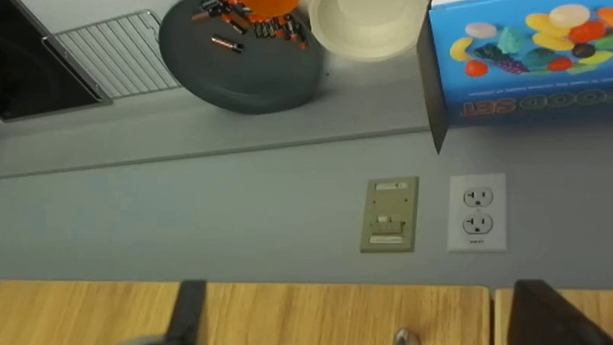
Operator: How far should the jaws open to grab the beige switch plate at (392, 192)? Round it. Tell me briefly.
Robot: For the beige switch plate at (392, 192), the width is 7 cm.
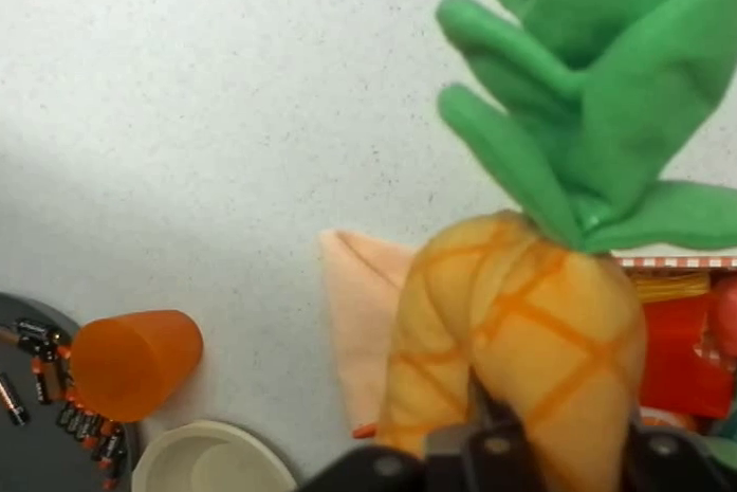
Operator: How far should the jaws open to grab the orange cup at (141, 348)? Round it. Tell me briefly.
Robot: For the orange cup at (141, 348), the width is 10 cm.
